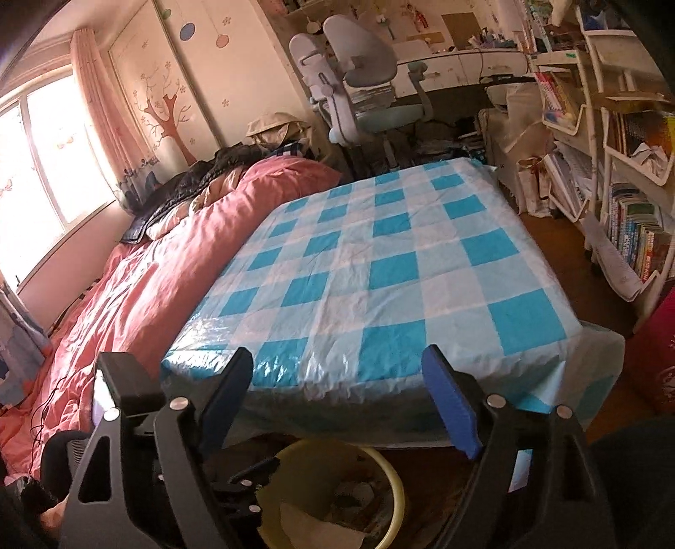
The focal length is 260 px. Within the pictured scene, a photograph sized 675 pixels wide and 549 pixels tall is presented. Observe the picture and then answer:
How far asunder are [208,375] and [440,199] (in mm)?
405

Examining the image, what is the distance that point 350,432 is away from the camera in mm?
251

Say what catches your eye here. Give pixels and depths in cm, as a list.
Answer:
- bin (399,503): 21.9 cm

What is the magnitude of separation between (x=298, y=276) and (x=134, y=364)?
0.827 ft

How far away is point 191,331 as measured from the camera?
0.341 meters

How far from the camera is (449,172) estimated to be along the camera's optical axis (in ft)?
1.408

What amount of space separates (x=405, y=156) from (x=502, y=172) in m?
0.676

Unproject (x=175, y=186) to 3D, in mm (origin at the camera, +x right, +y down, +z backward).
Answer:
(-965, -579, -1249)

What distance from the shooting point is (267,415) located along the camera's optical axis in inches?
10.69

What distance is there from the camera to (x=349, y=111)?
0.711 metres

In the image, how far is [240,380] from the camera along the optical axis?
3.64 inches

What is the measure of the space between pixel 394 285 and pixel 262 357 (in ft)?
0.504

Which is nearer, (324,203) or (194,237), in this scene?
(324,203)

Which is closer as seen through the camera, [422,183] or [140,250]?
[422,183]

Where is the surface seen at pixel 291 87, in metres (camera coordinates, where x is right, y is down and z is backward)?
(-0.243, -1.041, -1.071)

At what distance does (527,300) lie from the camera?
0.170m

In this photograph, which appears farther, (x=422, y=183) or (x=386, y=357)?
(x=422, y=183)

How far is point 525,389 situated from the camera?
149mm
